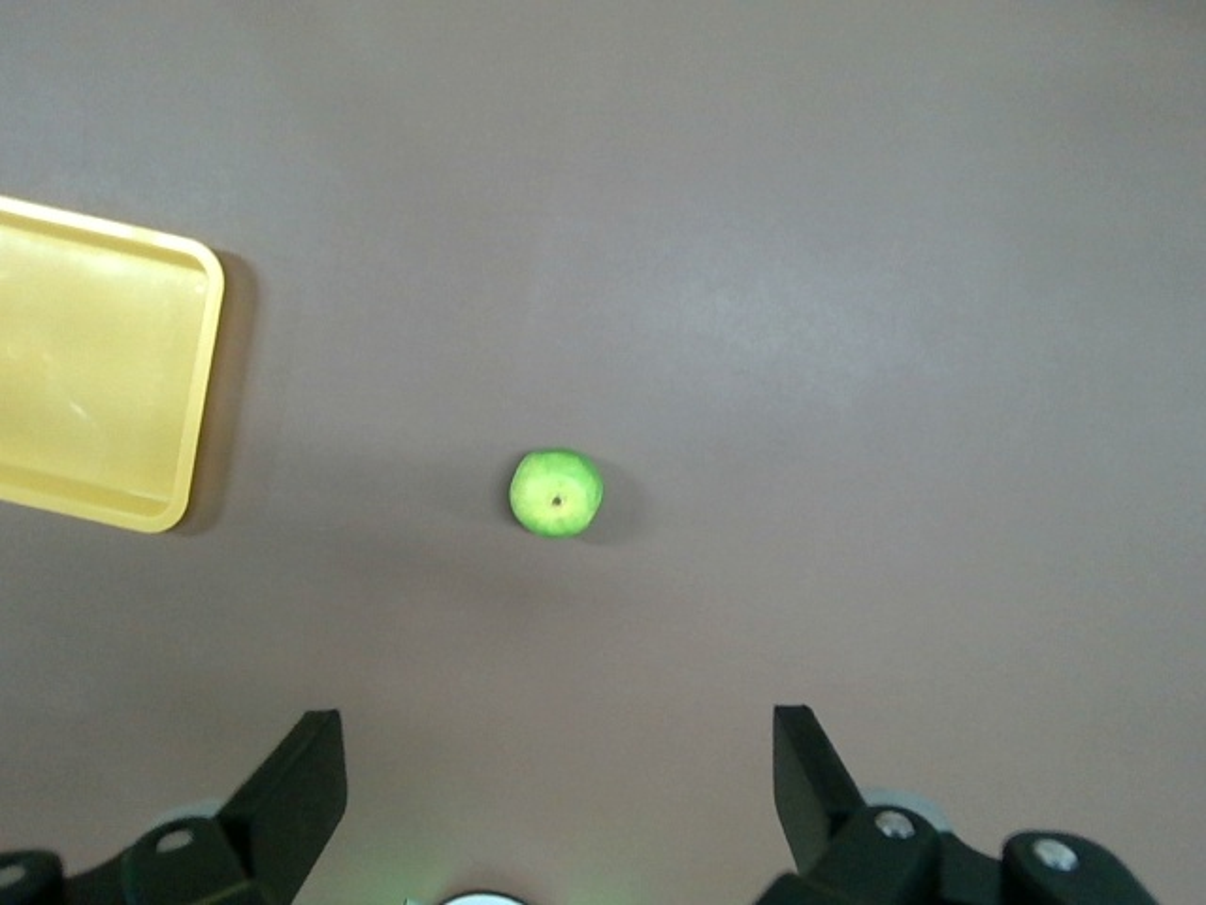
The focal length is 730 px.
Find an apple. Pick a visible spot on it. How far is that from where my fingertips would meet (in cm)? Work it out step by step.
Where the fingertips would meet: pixel (559, 721), depth ~ 16.4 cm
Apple: pixel (558, 481), depth ~ 59.9 cm
Ahead = object depth - fingertip depth = 59.9 - 16.4 = 43.5 cm
Right of the fingertips ~ -2.9 cm
Down from the fingertips ~ -3.8 cm
Distance = sqrt(ahead**2 + right**2 + down**2) = sqrt(43.5**2 + (-2.9)**2 + (-3.8)**2) = 43.8 cm
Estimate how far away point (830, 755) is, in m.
0.12
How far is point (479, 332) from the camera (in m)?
0.65
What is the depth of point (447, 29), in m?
0.63
